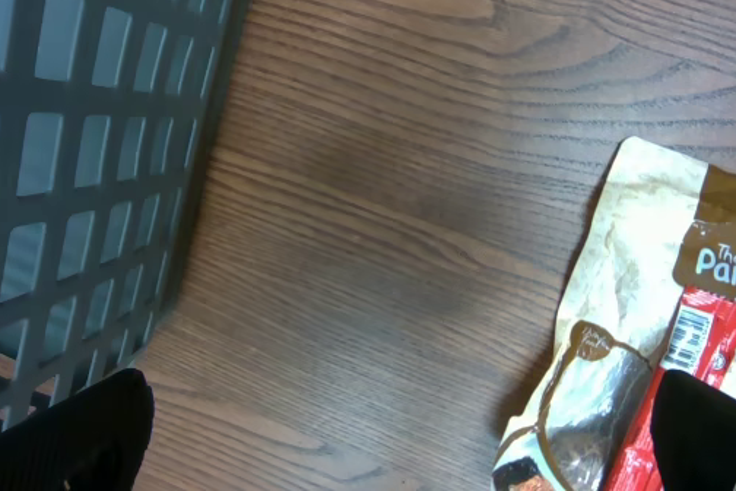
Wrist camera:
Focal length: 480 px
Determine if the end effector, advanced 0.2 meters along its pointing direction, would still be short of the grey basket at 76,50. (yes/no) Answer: No.
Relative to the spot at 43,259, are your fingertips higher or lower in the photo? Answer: Lower.
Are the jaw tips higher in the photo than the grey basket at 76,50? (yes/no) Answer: No.
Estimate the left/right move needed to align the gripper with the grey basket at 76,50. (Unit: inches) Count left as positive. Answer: +3.6
